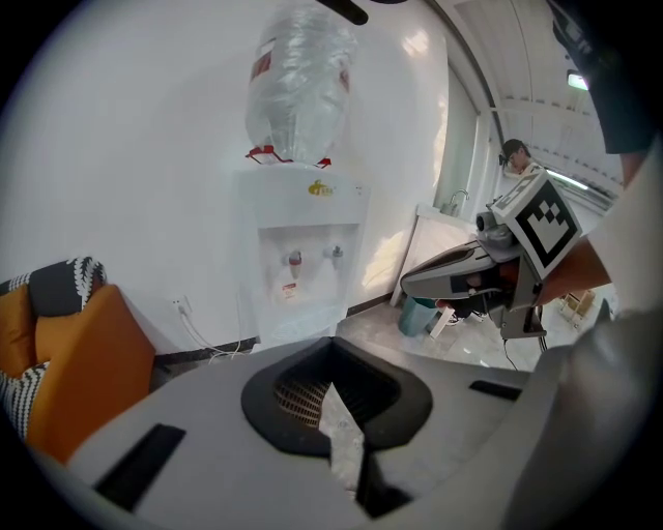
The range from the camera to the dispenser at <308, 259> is 14.8 inches.
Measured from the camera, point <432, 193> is 38.2 inches away.
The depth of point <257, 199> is 8.8 inches.
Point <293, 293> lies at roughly 15.4 inches from the camera.
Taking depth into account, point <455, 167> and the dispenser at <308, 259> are 73.1 inches apart.
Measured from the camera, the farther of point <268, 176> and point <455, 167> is point <455, 167>.
